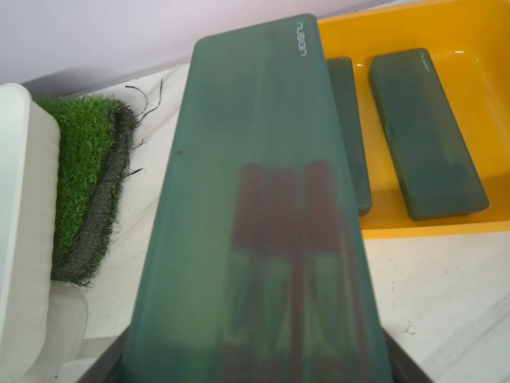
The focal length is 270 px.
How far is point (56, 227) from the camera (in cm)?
35.6
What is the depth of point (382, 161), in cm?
31.8
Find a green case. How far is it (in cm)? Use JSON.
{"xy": [439, 180], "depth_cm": 27.8}
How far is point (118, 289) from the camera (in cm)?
33.5
